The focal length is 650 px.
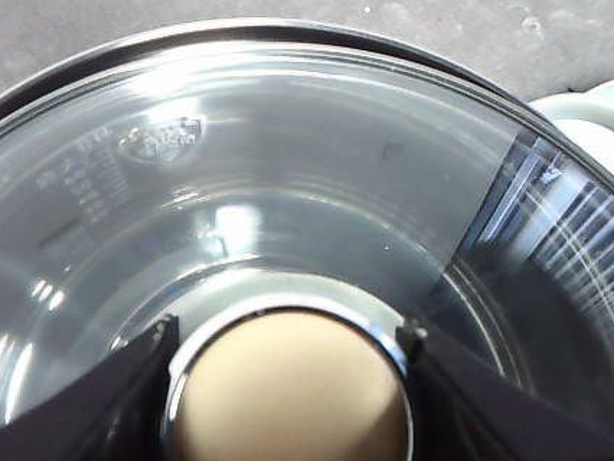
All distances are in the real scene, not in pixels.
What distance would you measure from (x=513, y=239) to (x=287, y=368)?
0.383 ft

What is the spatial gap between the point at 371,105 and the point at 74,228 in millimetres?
91

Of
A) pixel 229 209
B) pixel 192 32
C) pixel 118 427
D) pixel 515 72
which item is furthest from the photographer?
pixel 515 72

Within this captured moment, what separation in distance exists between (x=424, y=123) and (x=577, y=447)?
119 millimetres

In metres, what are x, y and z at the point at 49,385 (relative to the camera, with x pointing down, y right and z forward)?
(0.044, -0.073, 0.186)

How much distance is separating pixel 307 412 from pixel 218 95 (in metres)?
0.104

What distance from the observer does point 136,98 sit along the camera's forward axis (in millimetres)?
175

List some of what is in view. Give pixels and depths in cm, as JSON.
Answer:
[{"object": "lid", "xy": [248, 189], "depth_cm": 19.4}, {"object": "knob", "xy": [287, 427], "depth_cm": 10.1}]

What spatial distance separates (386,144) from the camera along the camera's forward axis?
19.0 cm

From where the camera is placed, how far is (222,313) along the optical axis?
10.7 cm

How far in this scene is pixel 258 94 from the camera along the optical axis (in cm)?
18.1

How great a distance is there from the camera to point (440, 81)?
0.184 meters

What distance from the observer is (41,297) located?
186 millimetres

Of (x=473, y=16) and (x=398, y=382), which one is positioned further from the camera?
(x=473, y=16)

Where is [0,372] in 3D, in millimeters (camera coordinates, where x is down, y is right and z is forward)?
(39, -84, 181)

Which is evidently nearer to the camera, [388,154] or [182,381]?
[182,381]

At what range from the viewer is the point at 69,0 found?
1.176ft

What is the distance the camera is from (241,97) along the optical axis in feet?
0.592
